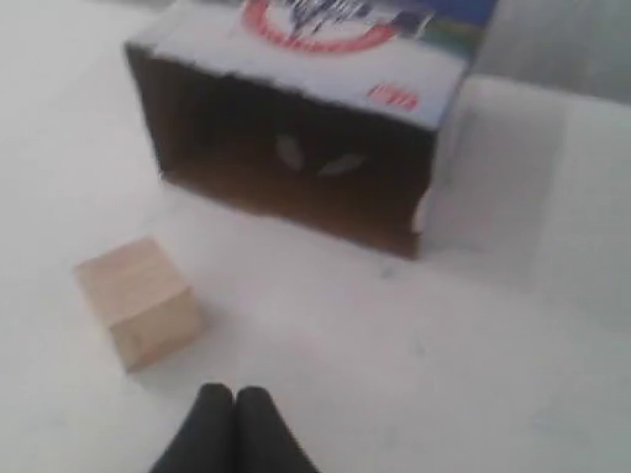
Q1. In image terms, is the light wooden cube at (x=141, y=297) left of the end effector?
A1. yep

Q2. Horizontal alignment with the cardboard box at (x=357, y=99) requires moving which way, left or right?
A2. right

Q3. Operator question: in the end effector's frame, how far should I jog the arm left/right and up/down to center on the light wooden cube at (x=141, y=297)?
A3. left by 5.6 cm, then down by 8.0 cm

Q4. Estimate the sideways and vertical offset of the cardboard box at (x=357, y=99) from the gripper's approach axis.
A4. right by 8.4 cm, then up by 3.7 cm

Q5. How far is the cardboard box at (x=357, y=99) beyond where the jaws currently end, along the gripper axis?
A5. 30.8 cm

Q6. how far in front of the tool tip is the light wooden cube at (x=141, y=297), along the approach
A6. 25.7 cm

